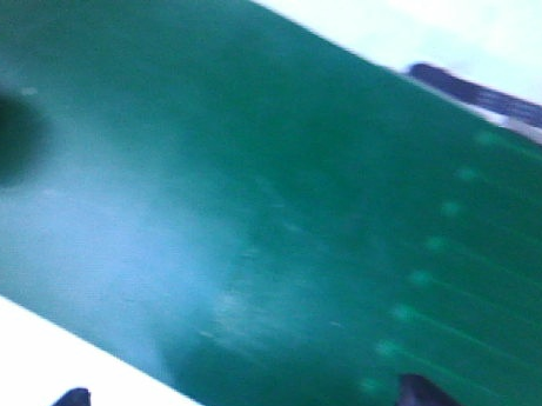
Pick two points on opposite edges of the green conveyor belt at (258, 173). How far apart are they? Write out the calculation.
True size ≈ 14.2 cm
Edges: (157, 378), (324, 43)
Size in the image = √((324 - 157)² + (378 - 43)²) = 374 px
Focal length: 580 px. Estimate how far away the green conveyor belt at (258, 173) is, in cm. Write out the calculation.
Distance from the camera = focal length × true size / size in the image = 580 × 14.2 / 374 = 22.0 cm
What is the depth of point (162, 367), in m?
0.209
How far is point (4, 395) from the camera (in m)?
0.276
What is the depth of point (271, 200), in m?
0.218
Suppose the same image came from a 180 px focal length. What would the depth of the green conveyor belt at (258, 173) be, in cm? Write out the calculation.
Distance from the camera = focal length × true size / size in the image = 180 × 14.2 / 374 = 6.8 cm
